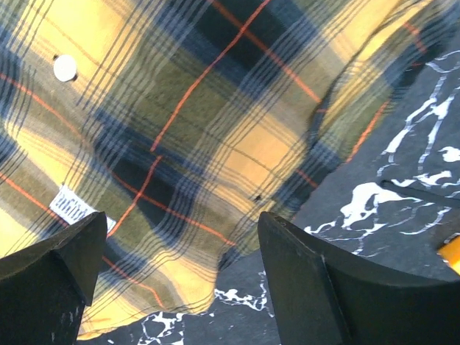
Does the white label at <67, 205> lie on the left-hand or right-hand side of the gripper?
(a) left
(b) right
(a) left

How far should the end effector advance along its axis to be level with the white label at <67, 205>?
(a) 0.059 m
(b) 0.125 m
(a) 0.059 m

